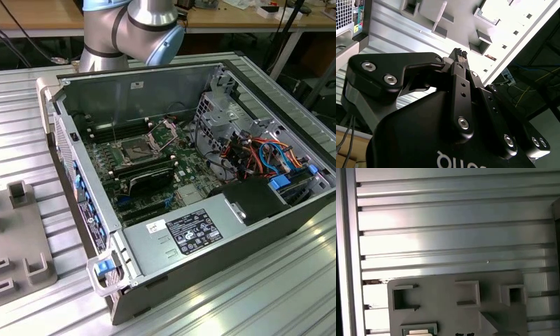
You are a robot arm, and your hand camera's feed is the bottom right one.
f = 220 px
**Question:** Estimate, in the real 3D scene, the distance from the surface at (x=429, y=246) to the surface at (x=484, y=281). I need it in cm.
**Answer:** 10.4

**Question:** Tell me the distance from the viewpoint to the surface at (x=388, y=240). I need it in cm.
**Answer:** 36.0

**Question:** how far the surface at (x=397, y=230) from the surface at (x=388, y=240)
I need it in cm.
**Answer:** 2.1

